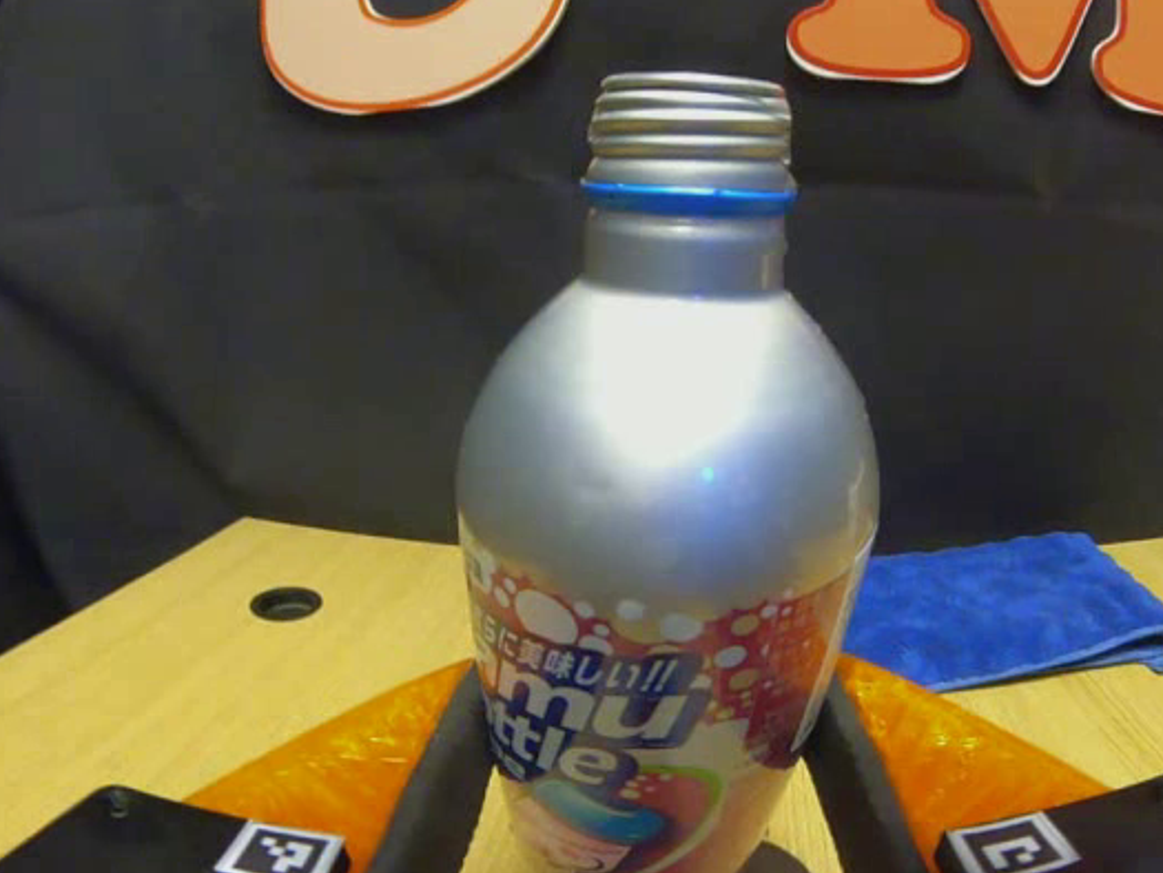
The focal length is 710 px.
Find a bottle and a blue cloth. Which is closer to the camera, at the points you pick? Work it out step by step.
Bottle: pixel (667, 461), depth ≈ 8.1 cm
Blue cloth: pixel (971, 617), depth ≈ 37.4 cm
Depths: 8.1 < 37.4
Answer: bottle
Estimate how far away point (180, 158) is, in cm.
44.7
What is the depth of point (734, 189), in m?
0.083
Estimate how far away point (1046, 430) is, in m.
0.454
